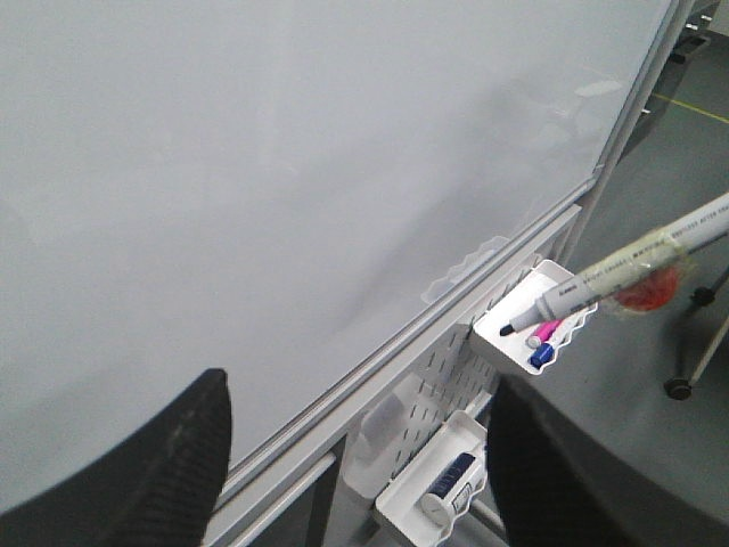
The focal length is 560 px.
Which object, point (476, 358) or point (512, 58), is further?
point (476, 358)

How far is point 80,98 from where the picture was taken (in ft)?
0.459

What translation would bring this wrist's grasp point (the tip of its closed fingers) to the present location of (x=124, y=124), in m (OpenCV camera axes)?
(-0.065, -0.067, 0.036)

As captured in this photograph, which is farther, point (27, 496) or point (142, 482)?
point (27, 496)

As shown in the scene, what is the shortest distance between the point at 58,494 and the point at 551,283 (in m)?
0.736

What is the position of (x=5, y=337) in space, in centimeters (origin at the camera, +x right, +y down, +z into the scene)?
(-10.0, 2.4, 15.7)

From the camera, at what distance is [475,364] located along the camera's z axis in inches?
30.07

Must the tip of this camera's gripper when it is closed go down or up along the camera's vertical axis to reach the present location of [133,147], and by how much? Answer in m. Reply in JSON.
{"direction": "up", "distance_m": 0.062}

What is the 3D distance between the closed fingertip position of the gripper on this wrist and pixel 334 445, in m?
0.320

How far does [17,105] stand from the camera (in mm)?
129

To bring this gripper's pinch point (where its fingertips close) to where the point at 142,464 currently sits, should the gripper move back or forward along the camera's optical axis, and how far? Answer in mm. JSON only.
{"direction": "back", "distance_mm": 39}

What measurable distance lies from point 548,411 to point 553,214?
55.6 cm

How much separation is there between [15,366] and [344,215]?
146 millimetres

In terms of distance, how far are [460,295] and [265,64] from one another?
13.55 inches

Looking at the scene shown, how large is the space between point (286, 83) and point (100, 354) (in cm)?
11.0

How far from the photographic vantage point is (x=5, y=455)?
0.588ft

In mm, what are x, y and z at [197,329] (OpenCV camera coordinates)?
(-66, 31, 223)

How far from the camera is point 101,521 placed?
0.064m

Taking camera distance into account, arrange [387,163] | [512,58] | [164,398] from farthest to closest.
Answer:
1. [512,58]
2. [387,163]
3. [164,398]

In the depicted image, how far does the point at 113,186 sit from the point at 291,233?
89 millimetres

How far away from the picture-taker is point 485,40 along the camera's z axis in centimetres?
29.2

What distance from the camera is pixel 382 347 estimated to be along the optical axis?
1.344ft

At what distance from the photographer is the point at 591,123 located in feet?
1.849

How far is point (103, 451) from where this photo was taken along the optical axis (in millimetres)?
216

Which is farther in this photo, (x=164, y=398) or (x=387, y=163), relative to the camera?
(x=387, y=163)

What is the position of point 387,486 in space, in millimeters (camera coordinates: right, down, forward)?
(28, 291, 701)

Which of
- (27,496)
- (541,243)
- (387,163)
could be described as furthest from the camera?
(541,243)
